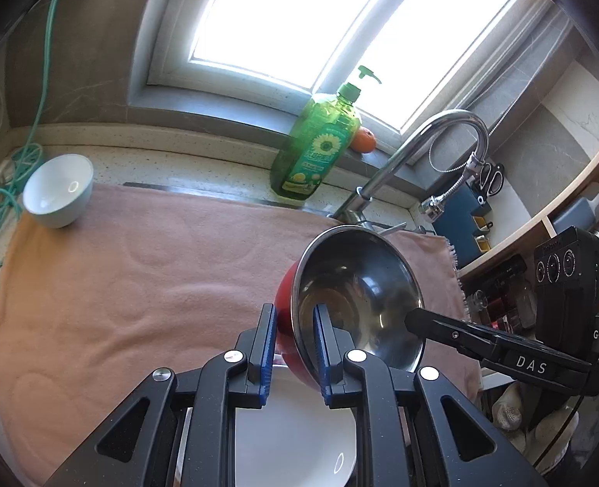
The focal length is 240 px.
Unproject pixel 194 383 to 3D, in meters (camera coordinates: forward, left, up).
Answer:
(0.065, 0.036, -0.047)

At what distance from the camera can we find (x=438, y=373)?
0.204ft

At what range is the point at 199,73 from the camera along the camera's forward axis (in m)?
0.369

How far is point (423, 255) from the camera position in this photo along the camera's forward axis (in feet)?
1.714

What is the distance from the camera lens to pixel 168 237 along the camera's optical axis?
27.0cm

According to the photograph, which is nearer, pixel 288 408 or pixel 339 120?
pixel 288 408

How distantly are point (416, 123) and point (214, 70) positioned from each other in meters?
0.599

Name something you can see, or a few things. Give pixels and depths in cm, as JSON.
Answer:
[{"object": "pink towel", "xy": [153, 271], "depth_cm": 23.9}, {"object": "red bowl", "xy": [354, 298], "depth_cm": 17.2}]

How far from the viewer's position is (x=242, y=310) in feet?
0.872

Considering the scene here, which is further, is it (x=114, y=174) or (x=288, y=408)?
(x=114, y=174)

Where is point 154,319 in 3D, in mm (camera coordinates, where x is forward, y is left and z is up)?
(212, 155, -80)

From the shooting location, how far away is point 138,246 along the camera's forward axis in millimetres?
244

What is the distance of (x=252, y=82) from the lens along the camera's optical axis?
1.376 feet

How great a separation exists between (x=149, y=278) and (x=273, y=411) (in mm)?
202

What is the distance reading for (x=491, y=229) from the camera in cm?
53.3

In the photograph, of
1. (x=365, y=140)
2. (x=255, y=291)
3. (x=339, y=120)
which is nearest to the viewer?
(x=255, y=291)

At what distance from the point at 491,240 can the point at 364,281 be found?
0.629 meters

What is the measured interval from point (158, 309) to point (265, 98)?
1.536 feet
